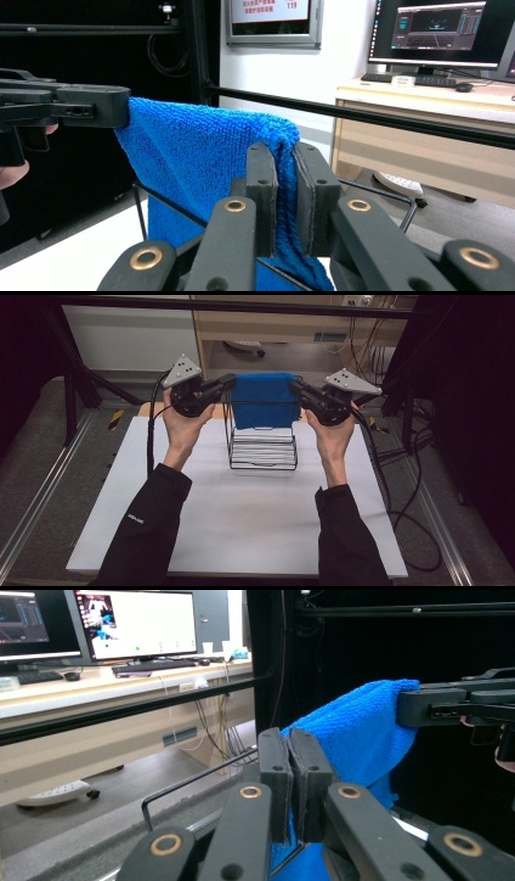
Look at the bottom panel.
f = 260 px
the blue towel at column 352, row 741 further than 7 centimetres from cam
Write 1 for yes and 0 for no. 1
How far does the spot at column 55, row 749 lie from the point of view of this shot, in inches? 43.8 inches
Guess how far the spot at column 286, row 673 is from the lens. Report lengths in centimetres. 138.7 centimetres
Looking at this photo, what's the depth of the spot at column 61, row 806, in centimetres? 151.5 centimetres
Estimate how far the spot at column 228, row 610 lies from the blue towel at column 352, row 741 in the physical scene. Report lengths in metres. 5.050 metres
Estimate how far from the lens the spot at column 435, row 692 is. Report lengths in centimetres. 17.3 centimetres
